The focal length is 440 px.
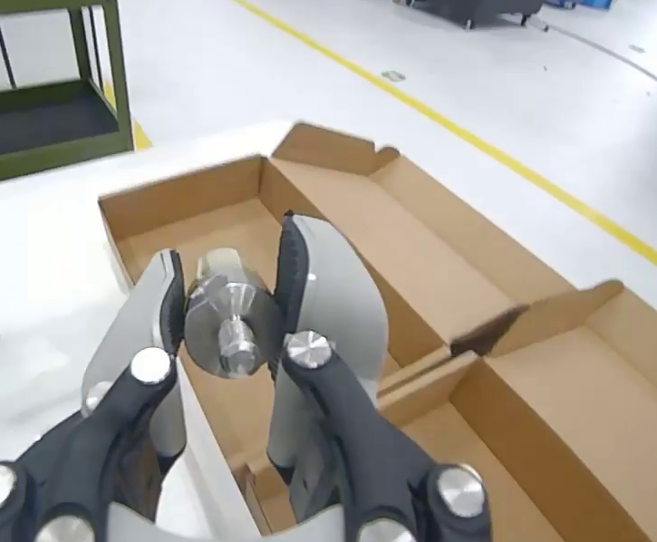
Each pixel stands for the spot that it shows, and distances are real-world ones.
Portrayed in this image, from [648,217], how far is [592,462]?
69.15 inches

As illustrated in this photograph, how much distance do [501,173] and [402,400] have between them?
1658mm

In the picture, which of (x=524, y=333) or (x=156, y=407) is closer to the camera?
(x=156, y=407)

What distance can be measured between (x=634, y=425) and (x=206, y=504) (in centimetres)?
35.5

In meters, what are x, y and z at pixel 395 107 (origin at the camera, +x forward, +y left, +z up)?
(2.106, -0.306, 0.784)

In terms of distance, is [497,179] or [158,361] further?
[497,179]

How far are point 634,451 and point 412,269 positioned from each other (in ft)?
0.74

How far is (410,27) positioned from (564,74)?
103.2cm

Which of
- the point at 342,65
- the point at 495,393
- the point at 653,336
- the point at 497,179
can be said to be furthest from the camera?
the point at 342,65

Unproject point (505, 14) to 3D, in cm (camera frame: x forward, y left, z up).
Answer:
(318.1, -124.9, 183.2)

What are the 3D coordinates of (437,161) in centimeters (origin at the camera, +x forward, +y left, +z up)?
(180.3, -41.9, 44.0)

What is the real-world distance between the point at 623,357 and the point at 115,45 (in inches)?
36.31

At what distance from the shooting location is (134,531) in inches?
2.27

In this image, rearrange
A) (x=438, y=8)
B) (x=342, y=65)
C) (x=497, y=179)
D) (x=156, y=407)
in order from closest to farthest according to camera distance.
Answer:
(x=156, y=407) → (x=497, y=179) → (x=342, y=65) → (x=438, y=8)

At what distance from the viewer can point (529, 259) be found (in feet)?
1.83

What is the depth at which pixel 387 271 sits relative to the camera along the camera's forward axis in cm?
42.6

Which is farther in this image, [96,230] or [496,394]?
[96,230]

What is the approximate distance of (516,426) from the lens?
14.41 inches

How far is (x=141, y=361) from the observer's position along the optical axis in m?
0.08

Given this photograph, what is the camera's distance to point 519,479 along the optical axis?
1.234 feet

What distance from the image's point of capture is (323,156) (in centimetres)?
57.7

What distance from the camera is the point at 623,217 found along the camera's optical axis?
5.662 feet

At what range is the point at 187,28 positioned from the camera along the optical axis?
2544 millimetres
